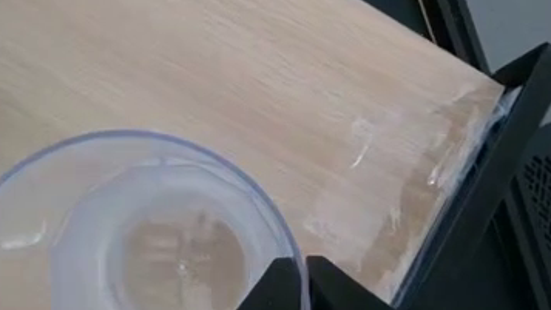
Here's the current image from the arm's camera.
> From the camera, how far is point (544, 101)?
The camera is 17.5 cm from point (544, 101).
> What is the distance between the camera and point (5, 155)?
17.4 cm from the camera.
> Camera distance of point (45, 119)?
I'd estimate 17.8 cm.
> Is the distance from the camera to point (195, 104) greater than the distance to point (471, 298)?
No.
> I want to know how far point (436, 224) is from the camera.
I'd estimate 18.8 cm.
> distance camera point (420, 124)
I'd estimate 19.8 cm.
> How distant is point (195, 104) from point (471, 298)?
About 24.9 cm.
